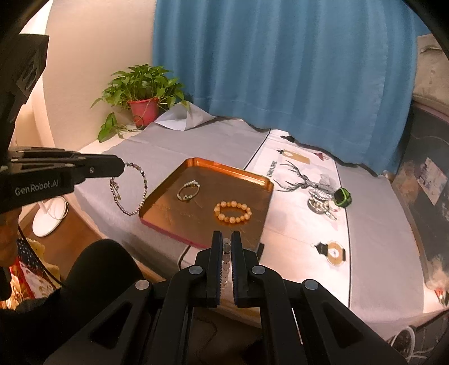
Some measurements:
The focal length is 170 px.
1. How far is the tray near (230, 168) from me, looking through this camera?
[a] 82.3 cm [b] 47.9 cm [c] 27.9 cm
[b]
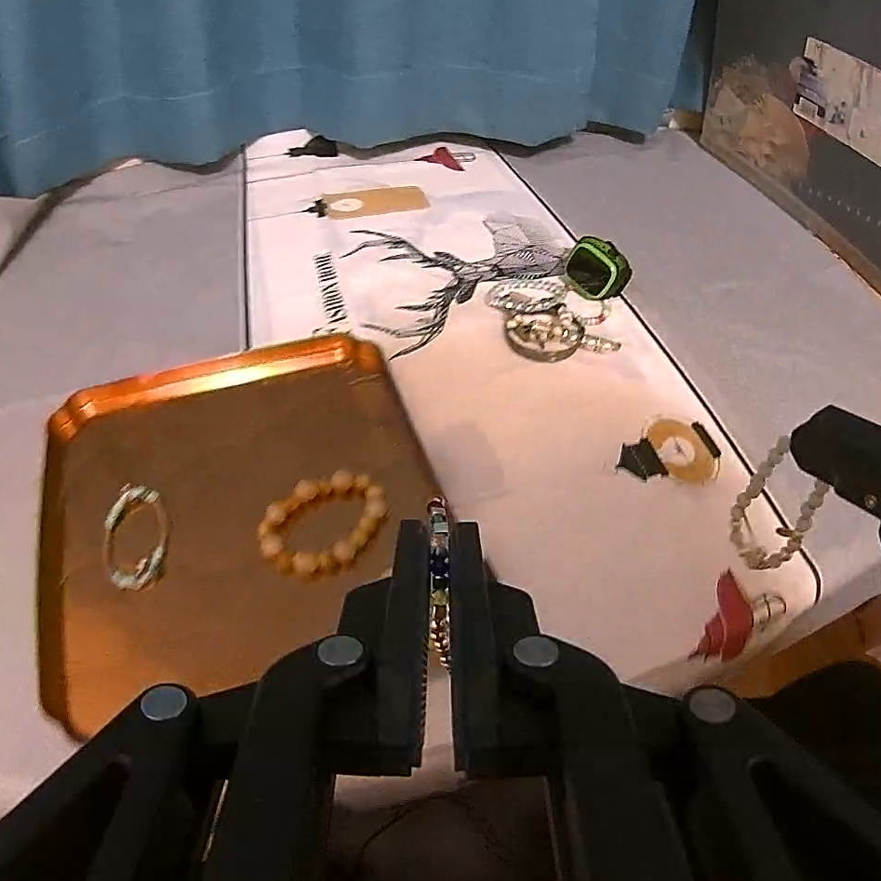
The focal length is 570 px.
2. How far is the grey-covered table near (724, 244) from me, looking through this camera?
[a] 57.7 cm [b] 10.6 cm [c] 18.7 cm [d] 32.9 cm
[a]
